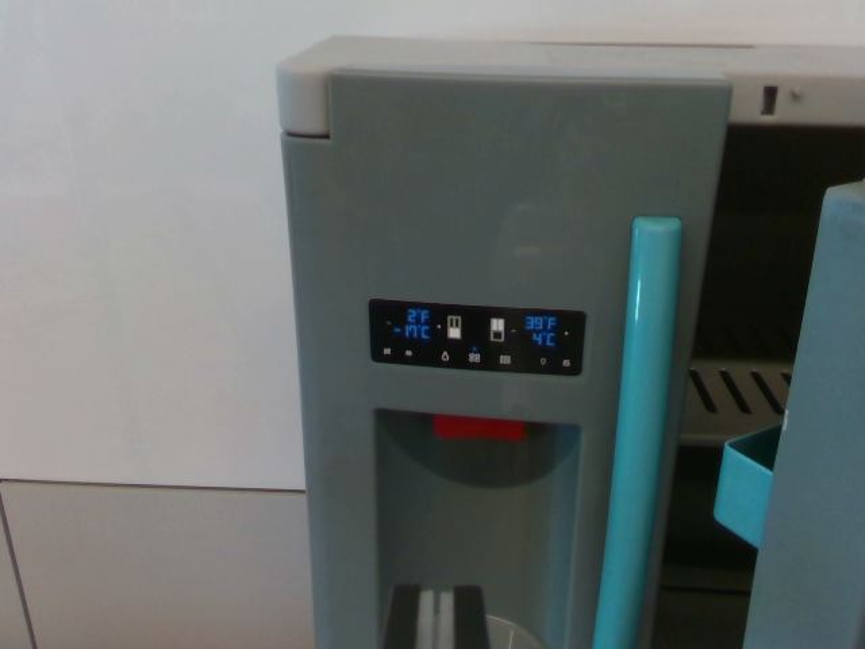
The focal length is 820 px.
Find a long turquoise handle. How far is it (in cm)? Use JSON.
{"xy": [638, 433], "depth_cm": 33.7}
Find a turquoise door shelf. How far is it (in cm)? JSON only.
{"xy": [750, 482], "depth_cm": 32.1}
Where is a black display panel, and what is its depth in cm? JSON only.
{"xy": [476, 335], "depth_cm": 34.2}
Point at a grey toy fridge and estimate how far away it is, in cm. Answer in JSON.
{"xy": [500, 176], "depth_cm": 31.4}
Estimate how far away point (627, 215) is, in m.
0.32
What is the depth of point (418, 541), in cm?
41.8
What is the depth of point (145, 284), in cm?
58.4
